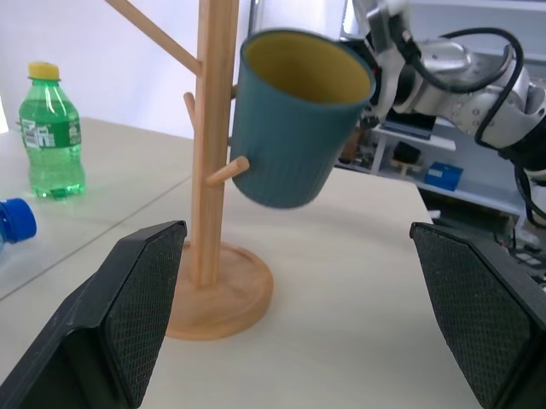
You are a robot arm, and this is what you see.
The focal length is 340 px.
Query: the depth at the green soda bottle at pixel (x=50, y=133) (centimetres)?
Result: 39.6 cm, roughly.
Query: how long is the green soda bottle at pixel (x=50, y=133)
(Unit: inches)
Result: It's 6.6 in long.
